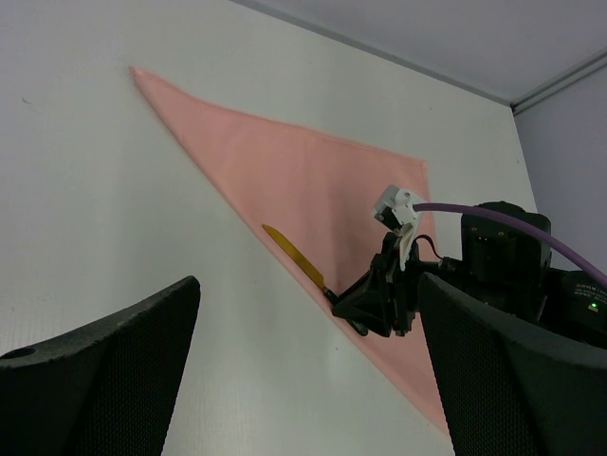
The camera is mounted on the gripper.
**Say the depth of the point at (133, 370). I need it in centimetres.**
About 9.3 cm

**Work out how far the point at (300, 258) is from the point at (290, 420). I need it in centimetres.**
About 18.8 cm

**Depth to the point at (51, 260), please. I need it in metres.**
About 0.345 m

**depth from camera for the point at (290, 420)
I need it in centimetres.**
About 41.9 cm

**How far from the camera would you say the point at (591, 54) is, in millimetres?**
About 751 mm

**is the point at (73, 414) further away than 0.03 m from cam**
Yes

